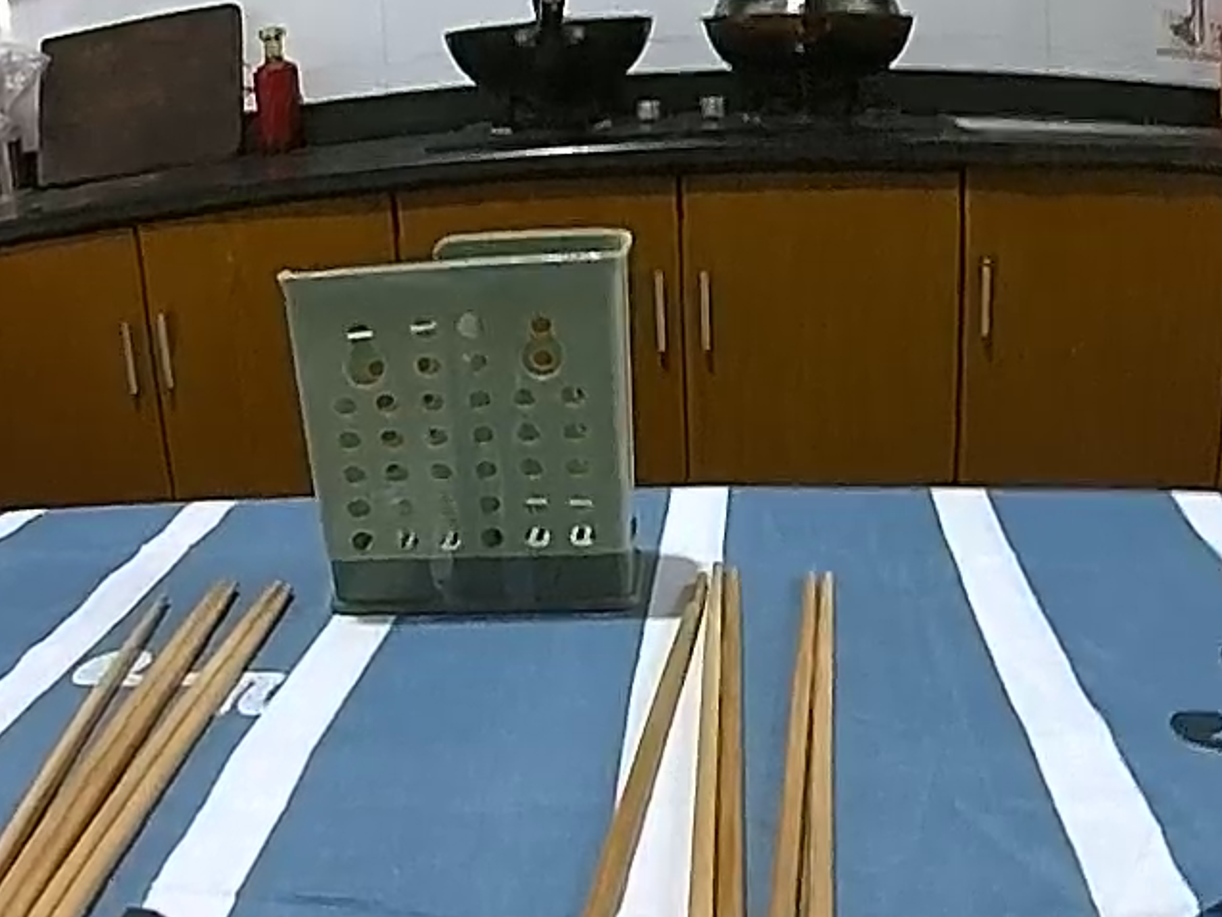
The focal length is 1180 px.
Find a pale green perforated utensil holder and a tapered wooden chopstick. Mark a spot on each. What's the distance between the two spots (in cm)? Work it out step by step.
Pale green perforated utensil holder: at (465, 385), depth ≈ 44.1 cm
Tapered wooden chopstick: at (658, 723), depth ≈ 39.2 cm
Difference in the image plane ≈ 14.4 cm
Depth difference = 44.1 - 39.2 = 4.9 cm
Distance = √(difference in the image plane² + depth difference²) = √(14.4² + 4.9²) = 15.2 cm
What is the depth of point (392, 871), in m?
0.322
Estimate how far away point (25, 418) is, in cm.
157.8
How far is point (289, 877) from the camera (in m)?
0.319
